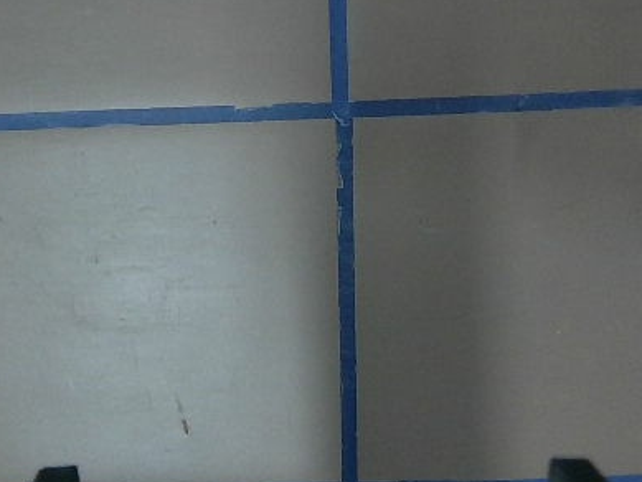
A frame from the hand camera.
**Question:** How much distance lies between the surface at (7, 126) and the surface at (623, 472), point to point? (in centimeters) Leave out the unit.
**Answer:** 43.7

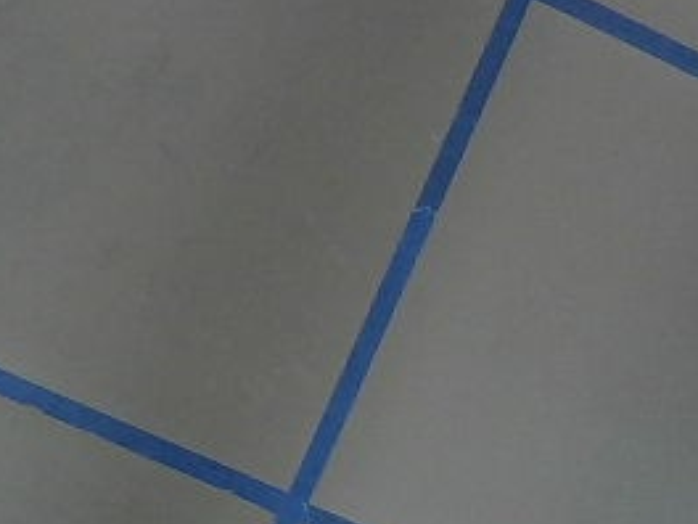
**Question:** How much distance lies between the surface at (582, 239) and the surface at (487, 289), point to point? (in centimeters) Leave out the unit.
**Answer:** 4.6

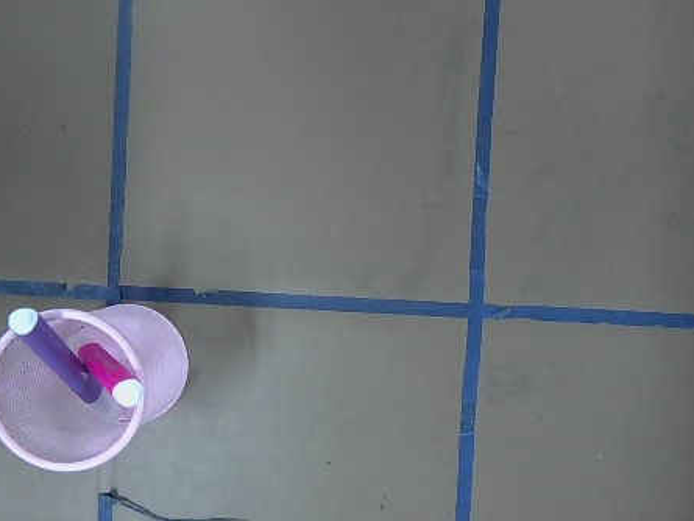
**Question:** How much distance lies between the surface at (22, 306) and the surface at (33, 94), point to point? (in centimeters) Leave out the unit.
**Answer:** 14.4

